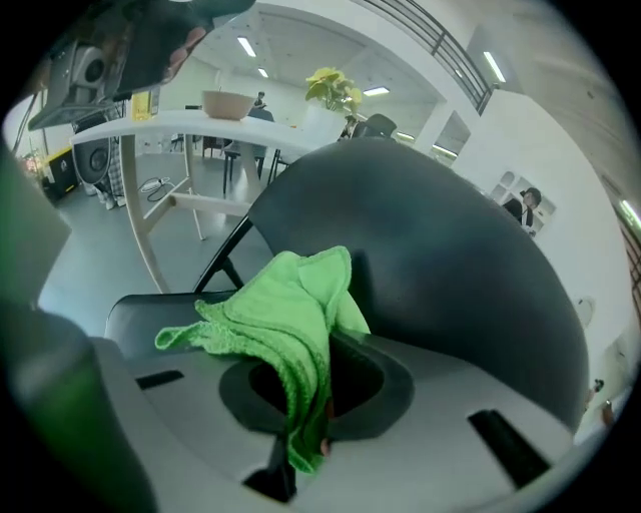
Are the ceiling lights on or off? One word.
On

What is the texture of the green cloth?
It looks soft and fuzzy, with a stitched edge.

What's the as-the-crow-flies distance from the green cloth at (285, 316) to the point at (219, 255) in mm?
Around 250 millimeters.

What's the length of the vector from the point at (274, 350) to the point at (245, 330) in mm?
I'd say 25 millimeters.

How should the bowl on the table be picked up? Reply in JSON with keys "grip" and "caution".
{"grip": "hold it gently by the rim or sides", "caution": "keep it level and avoid squeezing hard"}

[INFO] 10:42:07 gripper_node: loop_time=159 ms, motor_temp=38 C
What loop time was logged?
159 ms

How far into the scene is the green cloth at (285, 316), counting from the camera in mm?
Around 97 millimeters.

